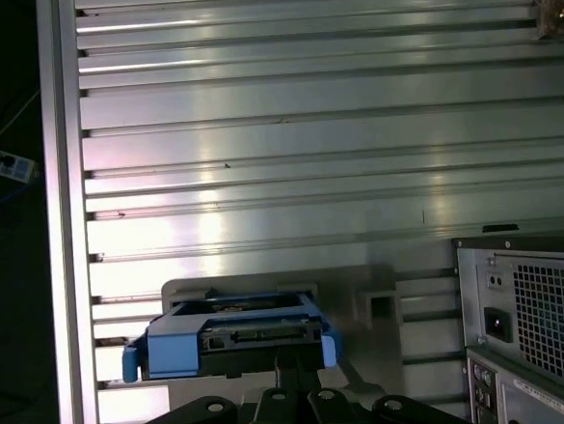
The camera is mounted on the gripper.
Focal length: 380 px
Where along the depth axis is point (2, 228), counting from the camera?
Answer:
about 114.0 cm
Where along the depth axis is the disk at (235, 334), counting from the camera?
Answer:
about 20.6 cm
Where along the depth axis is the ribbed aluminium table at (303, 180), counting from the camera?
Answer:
about 37.0 cm
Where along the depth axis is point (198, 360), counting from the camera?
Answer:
about 19.9 cm
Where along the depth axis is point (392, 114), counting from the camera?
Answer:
about 37.8 cm
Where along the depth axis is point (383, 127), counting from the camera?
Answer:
about 37.6 cm
